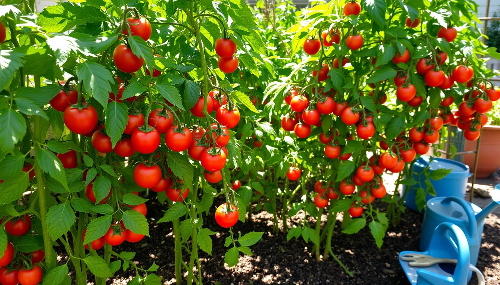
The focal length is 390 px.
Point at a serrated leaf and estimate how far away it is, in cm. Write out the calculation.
Position in the image: (116, 121)
Edges: (113, 147), (117, 102)
Size in pixels = √((117 − 113)² + (147 − 102)²) = 45 px
Real size ≈ 8.0 cm
Distance from the camera = focal length × real size ÷ size in pixels = 390 × 8.0 ÷ 45 = 69.3 cm
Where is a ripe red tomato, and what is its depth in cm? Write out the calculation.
Position in the image: (80, 118)
Edges: (64, 119), (97, 118)
Size in pixels = √((97 − 64)² + (119 − 118)²) = 33 px
Real size ≈ 6.0 cm
Distance from the camera = focal length × real size ÷ size in pixels = 390 × 6.0 ÷ 33 = 70.9 cm
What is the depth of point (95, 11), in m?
0.77
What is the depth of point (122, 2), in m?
0.74
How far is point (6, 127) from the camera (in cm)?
61.8
